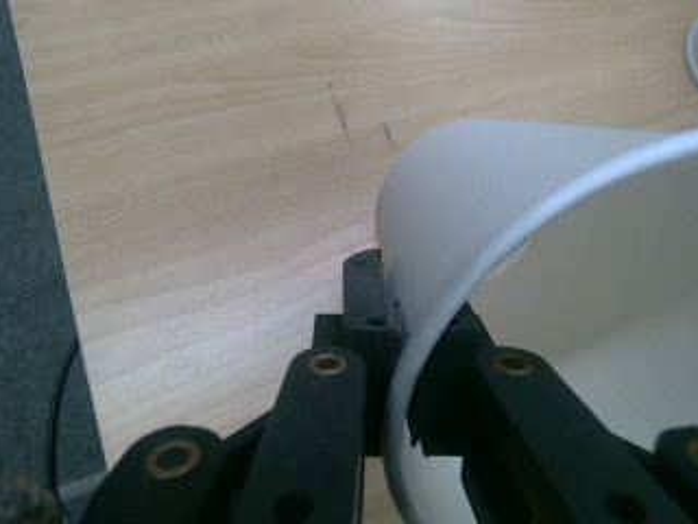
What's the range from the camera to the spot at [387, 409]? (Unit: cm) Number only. 7.9
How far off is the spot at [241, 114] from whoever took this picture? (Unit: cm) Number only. 24.9
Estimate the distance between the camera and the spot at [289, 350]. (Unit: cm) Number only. 21.3
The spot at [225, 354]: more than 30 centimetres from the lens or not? no
